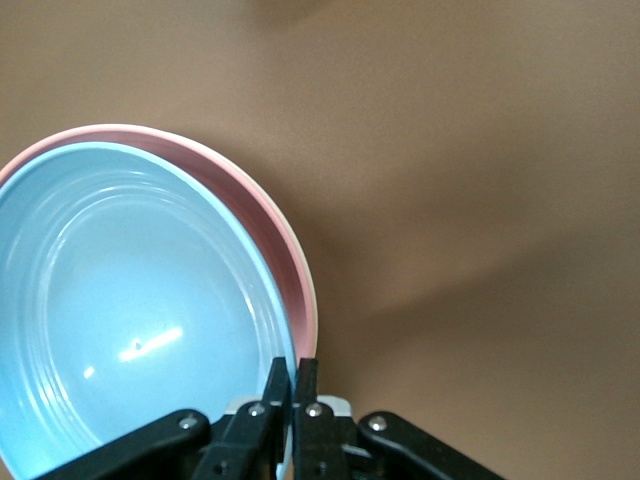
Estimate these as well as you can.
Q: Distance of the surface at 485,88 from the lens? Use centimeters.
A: 19.1
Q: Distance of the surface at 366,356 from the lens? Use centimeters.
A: 22.3
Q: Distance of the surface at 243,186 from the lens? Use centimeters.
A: 20.7
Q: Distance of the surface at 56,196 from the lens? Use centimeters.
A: 17.9
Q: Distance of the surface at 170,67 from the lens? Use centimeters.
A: 21.6
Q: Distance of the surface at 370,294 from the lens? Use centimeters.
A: 21.7
